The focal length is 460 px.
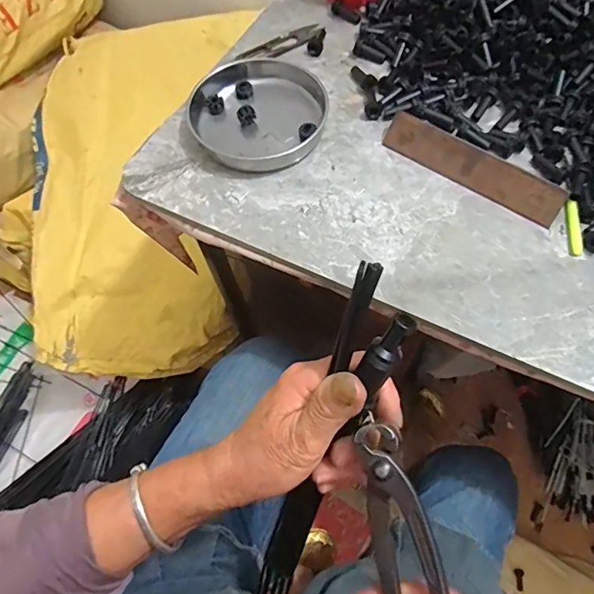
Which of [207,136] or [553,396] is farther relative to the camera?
[553,396]

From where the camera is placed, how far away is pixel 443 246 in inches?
16.55

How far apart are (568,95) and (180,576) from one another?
0.630 m

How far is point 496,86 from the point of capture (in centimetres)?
49.3

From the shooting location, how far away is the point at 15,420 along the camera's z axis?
1227mm

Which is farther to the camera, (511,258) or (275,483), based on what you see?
(511,258)

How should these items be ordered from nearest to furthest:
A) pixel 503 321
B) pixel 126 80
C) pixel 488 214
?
pixel 503 321, pixel 488 214, pixel 126 80

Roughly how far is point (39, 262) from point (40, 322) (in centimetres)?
12.0

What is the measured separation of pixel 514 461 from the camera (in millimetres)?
1087

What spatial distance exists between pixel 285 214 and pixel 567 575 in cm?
100.2

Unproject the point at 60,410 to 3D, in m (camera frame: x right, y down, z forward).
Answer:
(-0.600, 0.289, 1.235)

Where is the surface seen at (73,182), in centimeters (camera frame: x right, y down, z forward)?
(-46.1, -24.1, 100.0)

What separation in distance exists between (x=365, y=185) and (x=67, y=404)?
1.098 m

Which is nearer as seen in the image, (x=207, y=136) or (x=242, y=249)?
(x=242, y=249)

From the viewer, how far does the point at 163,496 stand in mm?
283

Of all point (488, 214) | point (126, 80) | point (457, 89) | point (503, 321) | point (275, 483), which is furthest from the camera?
point (126, 80)

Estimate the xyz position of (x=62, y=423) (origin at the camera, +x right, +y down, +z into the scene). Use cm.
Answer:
(-58.9, 31.8, 122.6)

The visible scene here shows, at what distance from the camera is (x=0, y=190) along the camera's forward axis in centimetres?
104.8

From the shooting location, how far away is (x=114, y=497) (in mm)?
291

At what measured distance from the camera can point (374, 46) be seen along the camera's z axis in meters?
0.538

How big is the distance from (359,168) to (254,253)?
0.142 meters

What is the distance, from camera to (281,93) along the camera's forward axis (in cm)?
50.9

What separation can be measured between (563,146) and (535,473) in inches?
34.77
